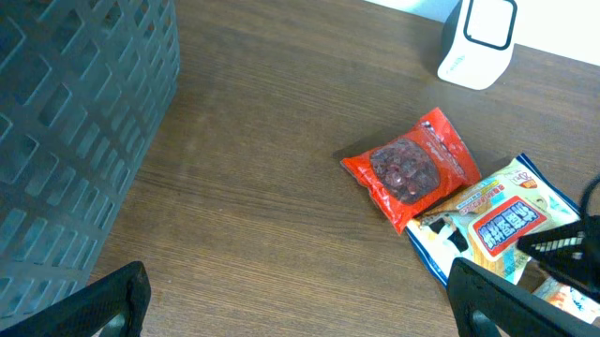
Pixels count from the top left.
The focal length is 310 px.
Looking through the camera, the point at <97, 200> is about 270 mm away.
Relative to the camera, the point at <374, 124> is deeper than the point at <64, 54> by 268 mm.
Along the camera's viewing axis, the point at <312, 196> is 384 mm out.
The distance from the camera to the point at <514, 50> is 548 mm.
